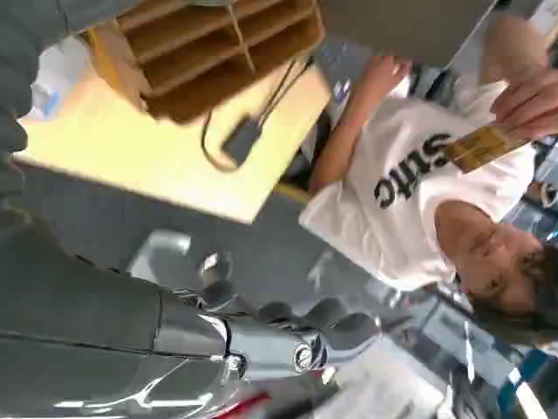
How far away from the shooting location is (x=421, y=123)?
2.748ft

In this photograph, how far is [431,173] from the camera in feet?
2.639

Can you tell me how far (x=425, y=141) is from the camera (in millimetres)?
825

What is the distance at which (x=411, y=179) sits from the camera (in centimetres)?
82.4

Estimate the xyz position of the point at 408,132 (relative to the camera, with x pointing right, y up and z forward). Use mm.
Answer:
(290, 173, 844)

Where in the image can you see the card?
[481, 147]

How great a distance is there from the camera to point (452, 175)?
0.787m

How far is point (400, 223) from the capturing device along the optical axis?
0.831 meters

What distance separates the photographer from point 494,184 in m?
0.754

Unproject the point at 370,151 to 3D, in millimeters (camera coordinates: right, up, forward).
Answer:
(214, 136, 886)

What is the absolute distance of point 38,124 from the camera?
0.356m
